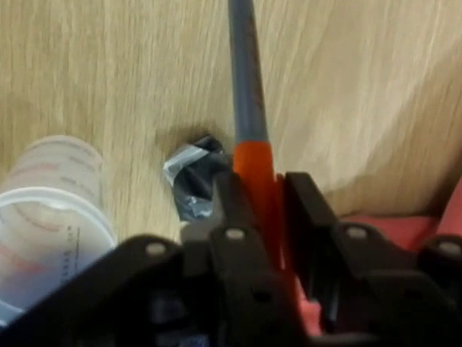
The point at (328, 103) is 0.0 centimetres above the tabletop.
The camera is 36.7 centimetres above the tabletop.
